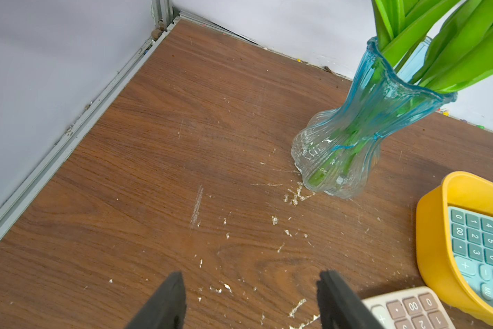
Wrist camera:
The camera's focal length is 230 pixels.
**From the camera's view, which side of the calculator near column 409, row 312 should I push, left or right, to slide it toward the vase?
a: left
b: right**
b

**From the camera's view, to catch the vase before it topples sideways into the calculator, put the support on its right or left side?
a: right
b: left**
a

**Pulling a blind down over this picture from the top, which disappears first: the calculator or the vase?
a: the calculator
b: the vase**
b

